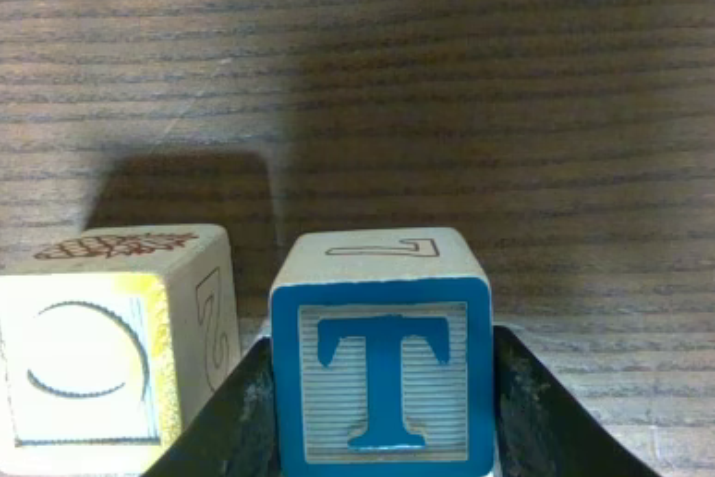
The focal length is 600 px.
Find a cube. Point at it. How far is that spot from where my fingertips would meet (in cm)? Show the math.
Where the fingertips would meet: pixel (369, 389), depth ≈ 9.5 cm
Cube: pixel (379, 293), depth ≈ 7.8 cm
Forward = object depth - fingertip depth = 7.8 - 9.5 = -1.7 cm
Right of the fingertips ≈ 0.1 cm
Down from the fingertips ≈ -1.9 cm
Straight-line distance = sqrt(forward^2 + right^2 + down^2) = sqrt((-1.7)^2 + 0.1^2 + (-1.9)^2) = 2.6 cm
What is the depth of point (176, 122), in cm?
11.0
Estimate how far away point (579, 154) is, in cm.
10.6
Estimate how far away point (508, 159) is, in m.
0.107
